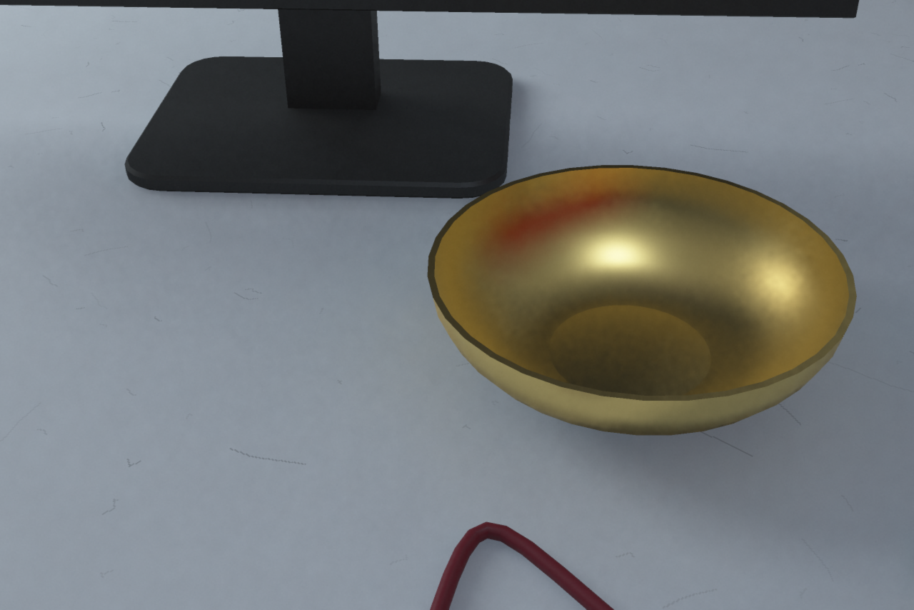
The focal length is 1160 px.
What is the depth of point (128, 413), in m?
0.500
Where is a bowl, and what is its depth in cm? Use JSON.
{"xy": [640, 296], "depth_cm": 56.0}
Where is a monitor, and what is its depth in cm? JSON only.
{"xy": [355, 106], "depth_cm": 71.7}
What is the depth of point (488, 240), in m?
0.552
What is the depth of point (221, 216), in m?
0.635
